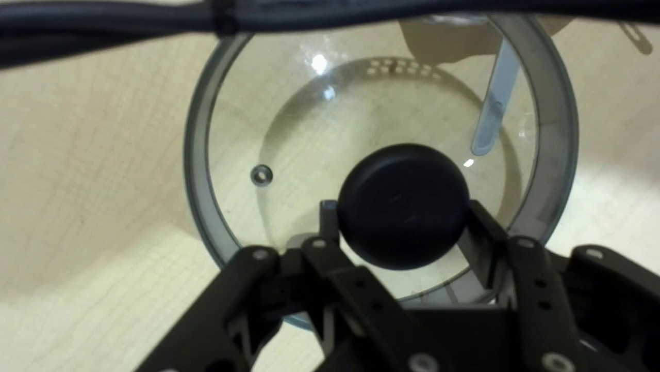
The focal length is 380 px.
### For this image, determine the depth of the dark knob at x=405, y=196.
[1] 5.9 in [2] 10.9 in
1

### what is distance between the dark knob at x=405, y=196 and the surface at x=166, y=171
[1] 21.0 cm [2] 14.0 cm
1

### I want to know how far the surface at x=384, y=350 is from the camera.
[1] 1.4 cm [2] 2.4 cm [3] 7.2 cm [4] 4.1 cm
3

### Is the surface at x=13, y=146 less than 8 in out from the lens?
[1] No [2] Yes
1

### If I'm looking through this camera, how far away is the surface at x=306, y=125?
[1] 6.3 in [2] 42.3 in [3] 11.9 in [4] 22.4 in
3

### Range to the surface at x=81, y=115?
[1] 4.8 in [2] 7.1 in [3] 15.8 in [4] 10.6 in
4

